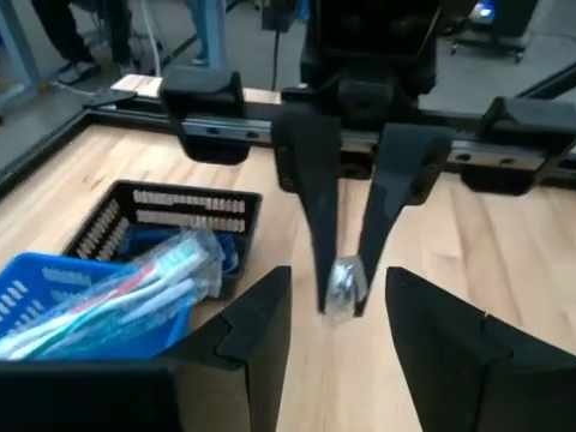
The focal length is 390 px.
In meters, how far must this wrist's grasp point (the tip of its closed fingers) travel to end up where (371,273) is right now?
0.040

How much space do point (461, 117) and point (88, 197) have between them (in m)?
0.431

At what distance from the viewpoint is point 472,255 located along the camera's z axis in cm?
41.5

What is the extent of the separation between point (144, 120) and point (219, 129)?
0.435 m

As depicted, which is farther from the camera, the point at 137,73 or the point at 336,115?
the point at 137,73

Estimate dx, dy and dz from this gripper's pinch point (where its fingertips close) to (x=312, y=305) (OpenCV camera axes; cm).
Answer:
(0.8, 6.3, 25.2)

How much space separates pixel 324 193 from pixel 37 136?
7.814ft

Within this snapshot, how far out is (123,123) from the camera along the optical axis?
581 mm

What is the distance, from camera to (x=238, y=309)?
79 millimetres

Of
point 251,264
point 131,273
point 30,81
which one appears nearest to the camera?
point 131,273

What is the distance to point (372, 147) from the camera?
0.612 feet

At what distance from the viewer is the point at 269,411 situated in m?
0.077

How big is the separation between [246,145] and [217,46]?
2.194 meters

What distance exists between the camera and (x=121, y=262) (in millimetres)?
388

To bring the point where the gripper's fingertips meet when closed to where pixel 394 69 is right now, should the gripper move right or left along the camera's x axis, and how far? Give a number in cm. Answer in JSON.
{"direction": "right", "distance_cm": 3.2}

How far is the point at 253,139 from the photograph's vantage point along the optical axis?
19.5 centimetres

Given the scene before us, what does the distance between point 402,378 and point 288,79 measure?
2.383 m

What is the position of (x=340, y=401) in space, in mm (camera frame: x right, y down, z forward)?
(40, 143, 295)

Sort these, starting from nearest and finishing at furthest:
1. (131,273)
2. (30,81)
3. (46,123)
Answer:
(131,273)
(46,123)
(30,81)

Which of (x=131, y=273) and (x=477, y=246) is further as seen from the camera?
(x=477, y=246)

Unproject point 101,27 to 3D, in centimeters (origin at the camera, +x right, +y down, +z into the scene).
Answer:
(-117.8, -119.6, 250.5)

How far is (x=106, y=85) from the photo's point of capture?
2.535 metres

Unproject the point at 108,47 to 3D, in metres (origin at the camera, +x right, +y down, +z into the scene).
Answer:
(-1.293, -1.218, 2.860)

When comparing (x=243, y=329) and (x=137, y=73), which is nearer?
(x=243, y=329)

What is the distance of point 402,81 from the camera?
0.172 metres

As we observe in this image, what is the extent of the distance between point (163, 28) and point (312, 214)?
3.437m

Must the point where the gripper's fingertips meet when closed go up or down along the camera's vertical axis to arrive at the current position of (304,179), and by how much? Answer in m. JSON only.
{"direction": "up", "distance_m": 0.035}
